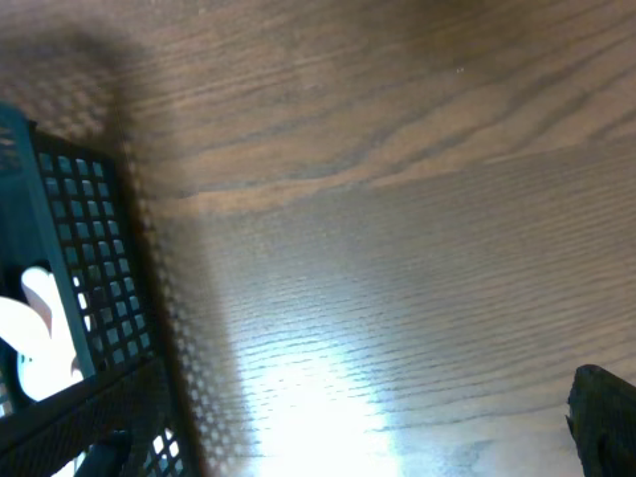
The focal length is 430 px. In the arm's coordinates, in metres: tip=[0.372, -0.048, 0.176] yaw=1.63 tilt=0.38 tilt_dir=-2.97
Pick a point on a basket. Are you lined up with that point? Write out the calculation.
Basket: at (11, 174)
Where the gripper would land: (379, 276)
Offset right in the image ~ -0.244 m
Offset up in the image ~ 0.067 m
Image right, in the arm's axes = (cos(yaw), sin(yaw)) = (cos(1.63), sin(1.63)) = (-0.059, 0.998)
Image up, in the arm's axes = (-sin(yaw), cos(yaw)) = (-0.998, -0.059)
Move = offset right * image right + offset up * image up = -0.244 * (-0.059, 0.998) + 0.067 * (-0.998, -0.059) = (-0.052, -0.247) m
Target = tip + move = (0.372, -0.048) + (-0.052, -0.247) = (0.320, -0.295) m
Length of the move = sqrt((-0.052)**2 + (-0.247)**2) = 0.252 m
Lined up (within 0.02 m)? 0.252 >= 0.02, so no
